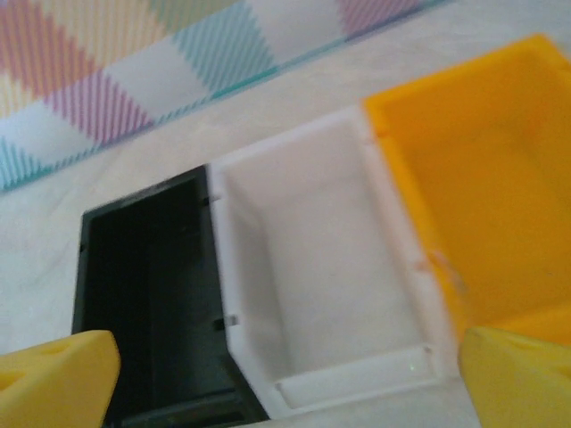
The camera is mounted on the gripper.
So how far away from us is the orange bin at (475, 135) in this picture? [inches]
11.3 in.

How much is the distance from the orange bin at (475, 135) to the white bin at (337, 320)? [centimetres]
18.7 cm.

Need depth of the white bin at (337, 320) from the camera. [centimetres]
26.6 cm.

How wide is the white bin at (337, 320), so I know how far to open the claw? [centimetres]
12.0 cm.

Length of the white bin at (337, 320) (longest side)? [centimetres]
18.3 cm.

